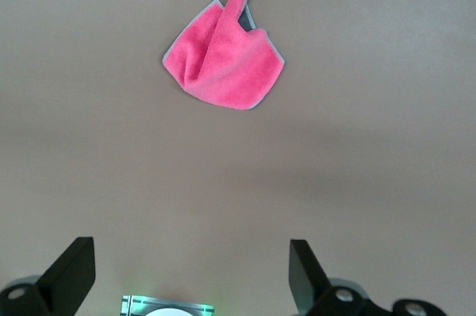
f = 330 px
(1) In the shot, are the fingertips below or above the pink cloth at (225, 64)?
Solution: below
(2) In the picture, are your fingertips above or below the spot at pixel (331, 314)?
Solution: above
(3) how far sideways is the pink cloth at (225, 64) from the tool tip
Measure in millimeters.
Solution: right 28 mm
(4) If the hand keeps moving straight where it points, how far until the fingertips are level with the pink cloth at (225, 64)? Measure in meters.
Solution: 0.377 m
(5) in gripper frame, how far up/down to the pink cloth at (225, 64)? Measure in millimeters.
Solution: up 115 mm
